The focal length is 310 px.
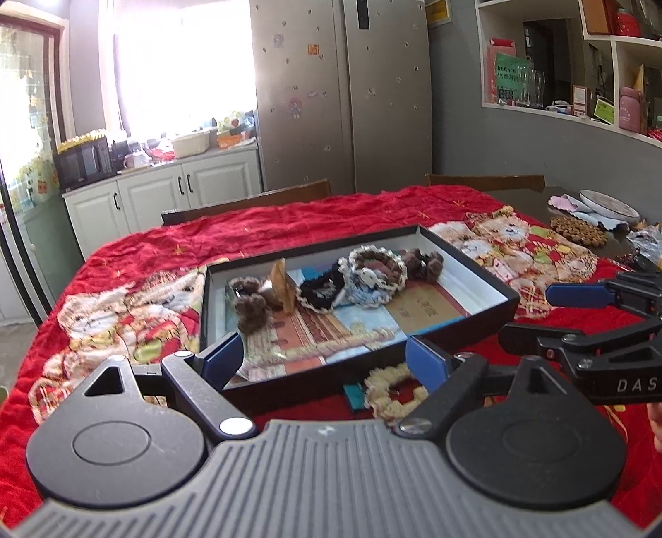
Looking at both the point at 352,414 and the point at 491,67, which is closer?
the point at 352,414

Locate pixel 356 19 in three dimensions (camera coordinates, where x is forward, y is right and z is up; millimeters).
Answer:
(1143, 135, 1179)

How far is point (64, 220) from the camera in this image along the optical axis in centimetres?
155.5

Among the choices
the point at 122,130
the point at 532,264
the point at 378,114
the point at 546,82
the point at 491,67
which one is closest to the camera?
the point at 532,264

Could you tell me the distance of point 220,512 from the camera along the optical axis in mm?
34

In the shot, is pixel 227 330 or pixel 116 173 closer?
pixel 227 330

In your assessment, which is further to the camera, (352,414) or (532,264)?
(532,264)

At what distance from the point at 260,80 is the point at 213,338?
129.1 centimetres

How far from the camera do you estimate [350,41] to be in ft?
3.926

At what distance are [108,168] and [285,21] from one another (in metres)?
1.327

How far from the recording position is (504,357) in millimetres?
262

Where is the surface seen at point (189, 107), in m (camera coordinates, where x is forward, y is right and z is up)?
(1.831, -0.987, 1.106)

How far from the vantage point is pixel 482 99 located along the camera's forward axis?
1156 millimetres

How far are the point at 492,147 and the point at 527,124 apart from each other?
24.0cm

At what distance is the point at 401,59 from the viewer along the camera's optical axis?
129.0 centimetres

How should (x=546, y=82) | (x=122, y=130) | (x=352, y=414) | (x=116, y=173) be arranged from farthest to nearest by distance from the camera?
(x=122, y=130) > (x=116, y=173) > (x=546, y=82) > (x=352, y=414)

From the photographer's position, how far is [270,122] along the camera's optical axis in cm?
131.0

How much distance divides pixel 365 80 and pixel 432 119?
496 mm

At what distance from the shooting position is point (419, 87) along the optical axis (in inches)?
54.39

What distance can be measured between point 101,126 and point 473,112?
2.381 m

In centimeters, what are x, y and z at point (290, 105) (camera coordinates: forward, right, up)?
(129.3, -17.6, 73.2)

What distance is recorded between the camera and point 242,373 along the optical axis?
26.3cm

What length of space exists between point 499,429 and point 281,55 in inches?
59.26
